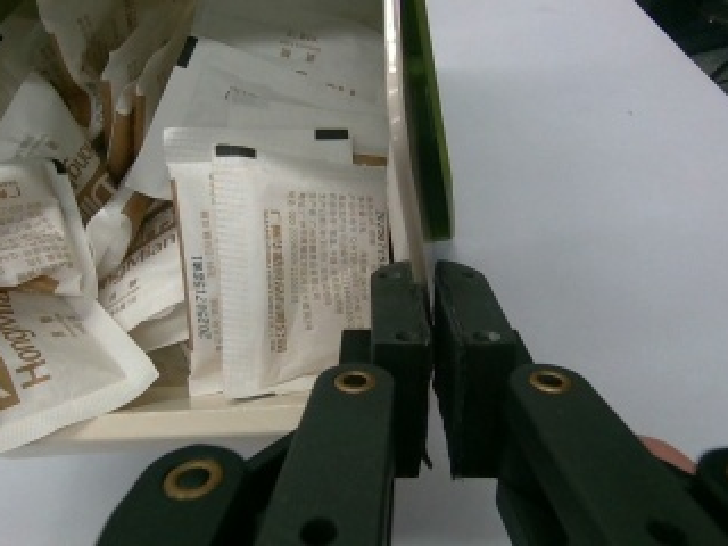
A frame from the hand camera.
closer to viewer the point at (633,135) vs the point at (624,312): point at (624,312)
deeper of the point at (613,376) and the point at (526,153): point at (526,153)
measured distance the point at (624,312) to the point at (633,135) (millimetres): 88
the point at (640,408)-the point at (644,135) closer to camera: point at (640,408)
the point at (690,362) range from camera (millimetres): 147
